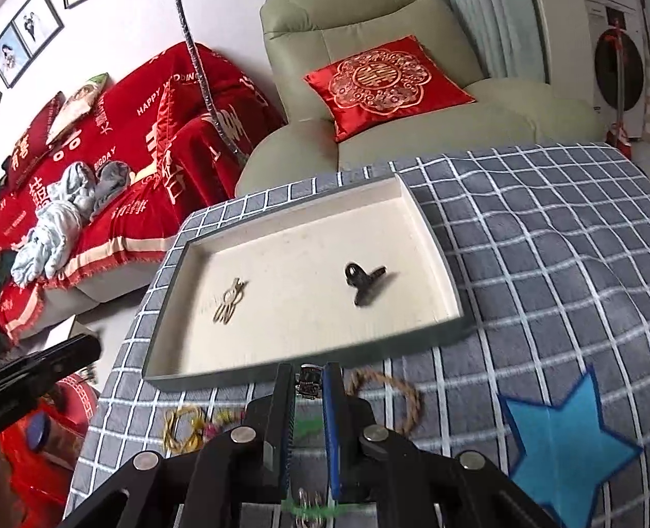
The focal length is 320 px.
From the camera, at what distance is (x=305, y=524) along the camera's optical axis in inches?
6.25

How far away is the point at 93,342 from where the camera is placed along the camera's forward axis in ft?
0.544

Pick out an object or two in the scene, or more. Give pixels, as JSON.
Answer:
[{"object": "brown cord bracelet", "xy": [397, 398]}]

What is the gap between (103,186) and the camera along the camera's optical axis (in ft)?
4.044

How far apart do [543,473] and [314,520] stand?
0.157 meters

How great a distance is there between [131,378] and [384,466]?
352 mm

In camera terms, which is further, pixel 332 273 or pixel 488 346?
pixel 332 273

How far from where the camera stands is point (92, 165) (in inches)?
52.58

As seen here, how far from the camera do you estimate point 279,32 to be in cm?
97.1

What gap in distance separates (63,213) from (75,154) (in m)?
0.543

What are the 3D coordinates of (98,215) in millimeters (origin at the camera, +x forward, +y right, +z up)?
(1125, -988, 240)

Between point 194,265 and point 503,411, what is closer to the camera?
point 503,411

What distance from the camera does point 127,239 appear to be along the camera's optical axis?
991mm

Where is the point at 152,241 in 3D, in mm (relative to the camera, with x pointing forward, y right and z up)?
(996, -603, 89)

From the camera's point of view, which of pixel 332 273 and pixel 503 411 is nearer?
pixel 503 411

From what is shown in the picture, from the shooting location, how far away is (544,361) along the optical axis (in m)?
0.186

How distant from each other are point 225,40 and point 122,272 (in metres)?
1.235

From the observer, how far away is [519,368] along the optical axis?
0.626ft
